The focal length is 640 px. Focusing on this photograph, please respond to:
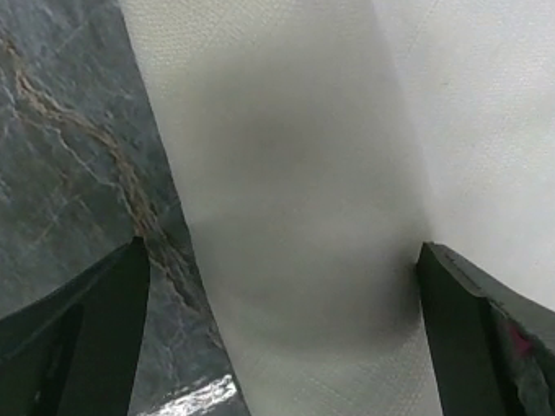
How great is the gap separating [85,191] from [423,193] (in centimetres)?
8.7

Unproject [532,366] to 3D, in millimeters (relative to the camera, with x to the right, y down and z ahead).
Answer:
(33, 21, 84)

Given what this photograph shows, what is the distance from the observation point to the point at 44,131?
145 millimetres

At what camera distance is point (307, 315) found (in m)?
0.161

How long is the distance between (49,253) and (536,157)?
0.451 ft

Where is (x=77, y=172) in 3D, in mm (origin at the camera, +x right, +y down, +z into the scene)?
(-47, -8, 150)

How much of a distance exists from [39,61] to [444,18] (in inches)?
4.04

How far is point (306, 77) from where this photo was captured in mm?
146

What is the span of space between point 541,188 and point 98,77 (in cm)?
13.1

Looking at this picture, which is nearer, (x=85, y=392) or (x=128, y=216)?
(x=85, y=392)

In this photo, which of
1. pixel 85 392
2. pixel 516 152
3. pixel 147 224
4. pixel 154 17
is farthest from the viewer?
pixel 516 152

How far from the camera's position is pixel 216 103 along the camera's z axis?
5.70 inches

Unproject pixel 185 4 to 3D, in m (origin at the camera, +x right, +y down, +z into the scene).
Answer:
(-0.020, -0.044, 0.137)

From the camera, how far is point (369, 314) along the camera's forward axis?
163mm

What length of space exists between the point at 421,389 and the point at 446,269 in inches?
2.19

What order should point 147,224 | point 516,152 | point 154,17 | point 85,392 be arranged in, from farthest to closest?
point 516,152
point 147,224
point 154,17
point 85,392

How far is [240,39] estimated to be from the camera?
0.461 feet

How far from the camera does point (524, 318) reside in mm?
97

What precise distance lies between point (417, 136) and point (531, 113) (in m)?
0.039

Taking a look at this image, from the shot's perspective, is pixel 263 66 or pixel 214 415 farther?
pixel 214 415

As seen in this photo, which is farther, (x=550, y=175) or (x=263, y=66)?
(x=550, y=175)

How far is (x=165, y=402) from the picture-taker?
172 millimetres

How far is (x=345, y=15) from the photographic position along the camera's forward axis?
147 mm
